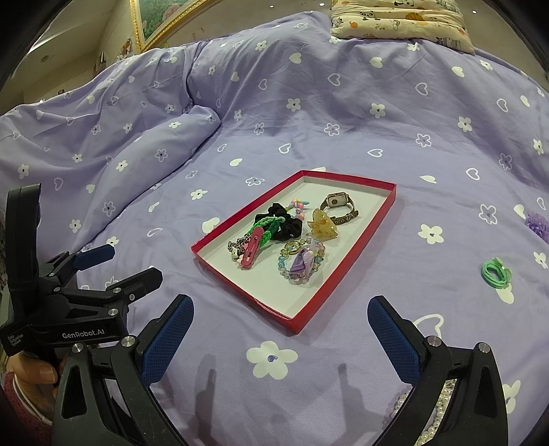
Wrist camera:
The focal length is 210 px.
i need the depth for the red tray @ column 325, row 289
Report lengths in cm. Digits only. 20.2
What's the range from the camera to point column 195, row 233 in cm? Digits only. 37.1
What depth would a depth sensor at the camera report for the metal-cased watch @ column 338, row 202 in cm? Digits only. 34.4
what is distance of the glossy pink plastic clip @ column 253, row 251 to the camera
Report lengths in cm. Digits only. 28.6
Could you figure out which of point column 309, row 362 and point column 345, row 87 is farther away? point column 345, row 87
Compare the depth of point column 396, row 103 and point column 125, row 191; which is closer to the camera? point column 396, row 103
